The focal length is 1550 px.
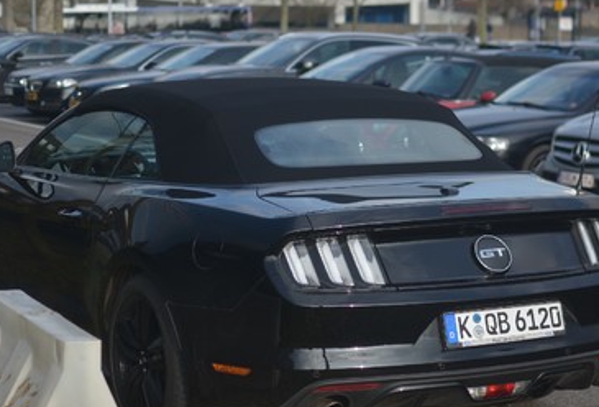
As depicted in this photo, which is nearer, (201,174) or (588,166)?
(201,174)

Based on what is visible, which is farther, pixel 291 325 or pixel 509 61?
pixel 509 61

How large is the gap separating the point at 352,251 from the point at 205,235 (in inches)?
23.2

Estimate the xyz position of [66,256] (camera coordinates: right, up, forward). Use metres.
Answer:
(-1.03, -0.24, 6.87)

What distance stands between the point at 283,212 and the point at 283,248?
18 centimetres

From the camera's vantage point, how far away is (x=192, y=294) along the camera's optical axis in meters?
5.81

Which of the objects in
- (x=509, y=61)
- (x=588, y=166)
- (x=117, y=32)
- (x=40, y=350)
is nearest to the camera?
(x=40, y=350)

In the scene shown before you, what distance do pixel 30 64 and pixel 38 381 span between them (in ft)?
104

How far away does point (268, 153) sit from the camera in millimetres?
6465

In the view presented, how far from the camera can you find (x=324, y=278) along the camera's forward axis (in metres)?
5.53

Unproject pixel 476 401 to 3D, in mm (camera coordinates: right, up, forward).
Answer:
(656, -732, 5730)

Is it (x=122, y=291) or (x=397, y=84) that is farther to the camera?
(x=397, y=84)

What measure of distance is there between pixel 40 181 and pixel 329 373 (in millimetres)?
2405

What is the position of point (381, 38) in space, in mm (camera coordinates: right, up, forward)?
(1457, 2926, 27695)

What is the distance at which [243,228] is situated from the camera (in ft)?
18.6

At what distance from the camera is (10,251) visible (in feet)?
24.8

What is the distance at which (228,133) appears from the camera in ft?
21.4

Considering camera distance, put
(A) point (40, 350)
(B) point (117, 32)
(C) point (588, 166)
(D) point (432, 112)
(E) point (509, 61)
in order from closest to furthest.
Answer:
(A) point (40, 350), (D) point (432, 112), (C) point (588, 166), (E) point (509, 61), (B) point (117, 32)

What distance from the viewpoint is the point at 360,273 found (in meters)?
5.56

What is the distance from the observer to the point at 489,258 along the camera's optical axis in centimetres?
577

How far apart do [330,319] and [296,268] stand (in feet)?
0.73

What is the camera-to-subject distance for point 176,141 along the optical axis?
6.60 metres

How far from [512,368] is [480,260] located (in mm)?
418
